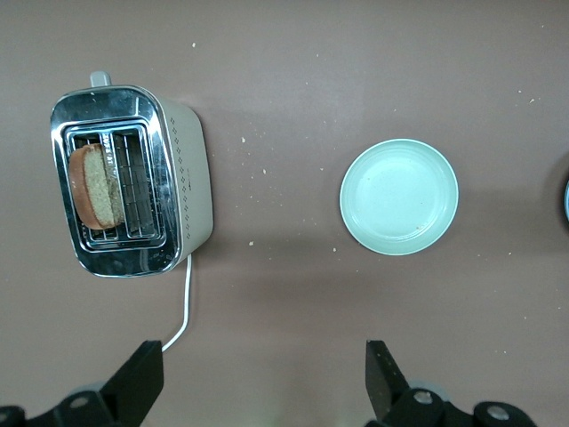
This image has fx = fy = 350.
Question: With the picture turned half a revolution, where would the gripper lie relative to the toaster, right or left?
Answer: Left

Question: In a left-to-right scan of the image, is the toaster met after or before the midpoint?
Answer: Before

